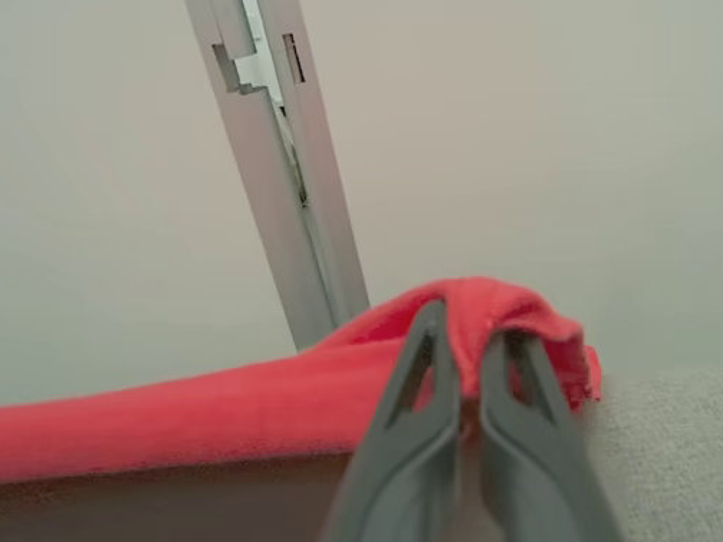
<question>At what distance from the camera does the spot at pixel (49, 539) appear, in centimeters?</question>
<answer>27 centimeters</answer>
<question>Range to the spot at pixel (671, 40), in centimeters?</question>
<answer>47 centimeters</answer>
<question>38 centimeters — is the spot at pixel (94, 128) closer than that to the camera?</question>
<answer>no</answer>
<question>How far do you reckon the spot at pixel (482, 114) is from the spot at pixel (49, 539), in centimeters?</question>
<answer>38 centimeters</answer>
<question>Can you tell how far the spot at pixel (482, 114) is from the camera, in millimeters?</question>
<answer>513 millimeters</answer>
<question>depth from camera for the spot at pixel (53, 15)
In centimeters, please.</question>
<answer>54 centimeters</answer>
